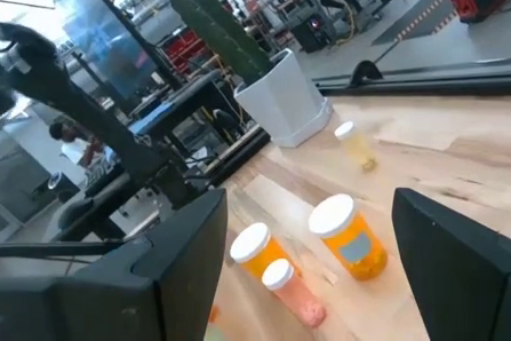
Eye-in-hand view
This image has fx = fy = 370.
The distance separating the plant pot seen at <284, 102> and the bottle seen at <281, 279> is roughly 398 mm.
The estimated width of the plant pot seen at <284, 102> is 123 mm.
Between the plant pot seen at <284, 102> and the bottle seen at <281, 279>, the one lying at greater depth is the plant pot.
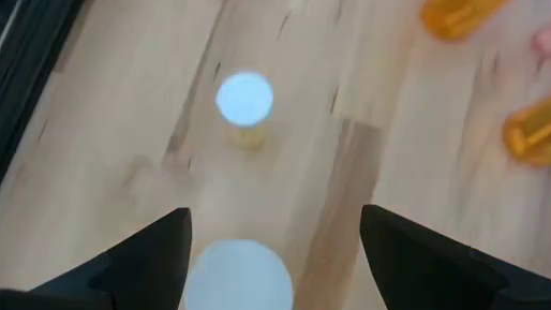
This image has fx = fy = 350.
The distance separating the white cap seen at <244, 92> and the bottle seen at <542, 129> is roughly 188 mm.
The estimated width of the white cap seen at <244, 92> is 27 mm.
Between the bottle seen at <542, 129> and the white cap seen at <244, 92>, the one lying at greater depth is the bottle.
